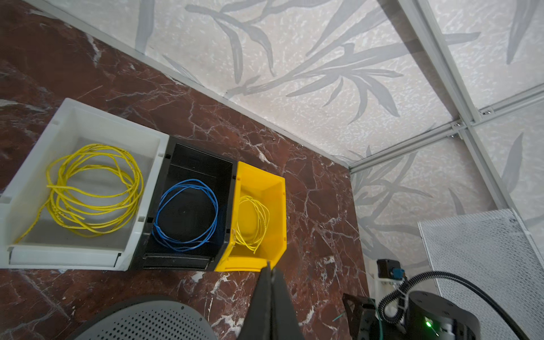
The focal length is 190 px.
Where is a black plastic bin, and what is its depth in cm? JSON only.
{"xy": [187, 215], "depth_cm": 35.0}
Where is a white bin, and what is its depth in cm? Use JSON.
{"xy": [80, 125], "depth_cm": 25.8}
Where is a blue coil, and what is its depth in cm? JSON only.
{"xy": [178, 246], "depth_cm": 32.1}
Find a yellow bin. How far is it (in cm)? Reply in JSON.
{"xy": [259, 184], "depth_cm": 42.9}
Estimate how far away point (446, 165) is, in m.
0.601
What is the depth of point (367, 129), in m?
0.649
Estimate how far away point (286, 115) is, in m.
0.587
